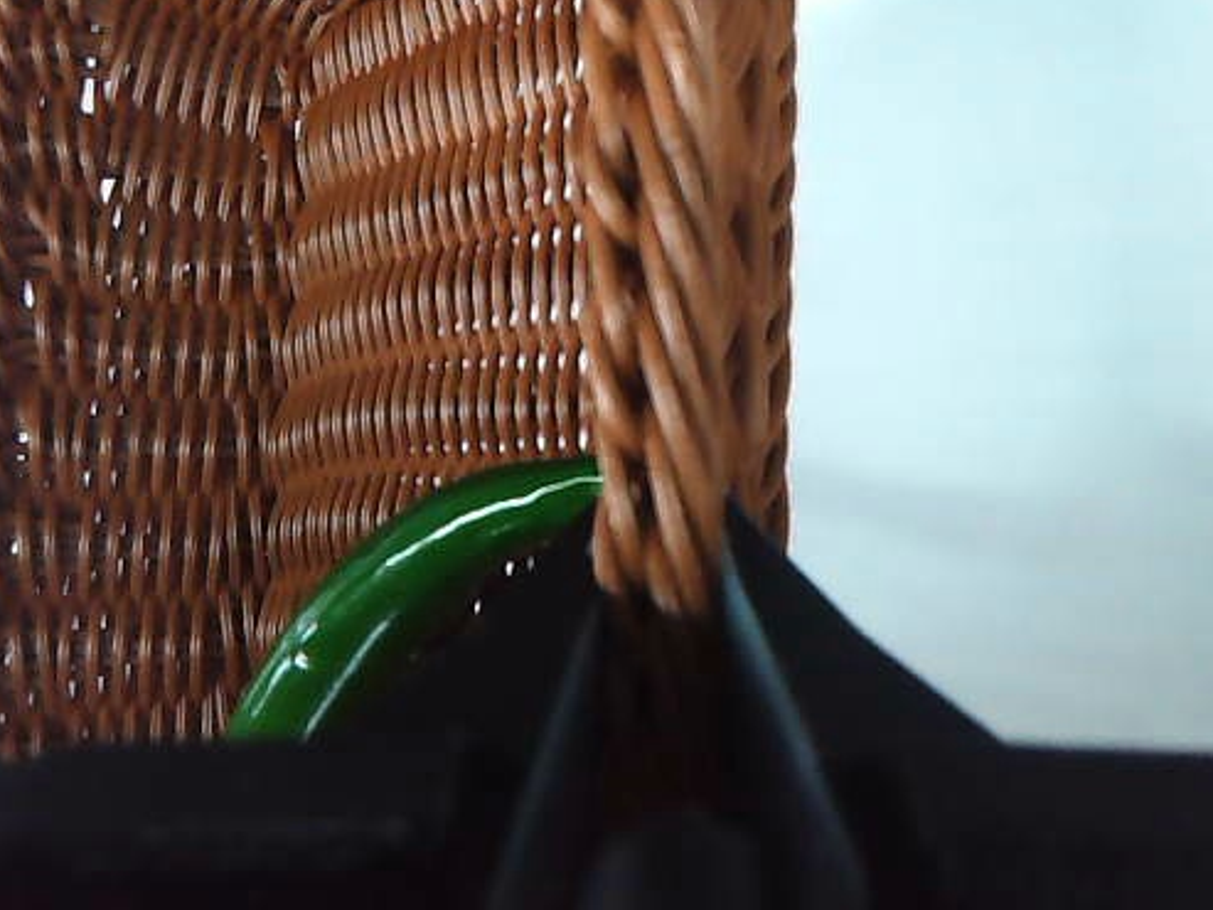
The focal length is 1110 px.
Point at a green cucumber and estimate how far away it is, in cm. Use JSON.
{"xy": [409, 591], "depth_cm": 17.1}
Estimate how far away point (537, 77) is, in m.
0.23
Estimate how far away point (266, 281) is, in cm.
26.5
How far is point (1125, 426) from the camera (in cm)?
28.0
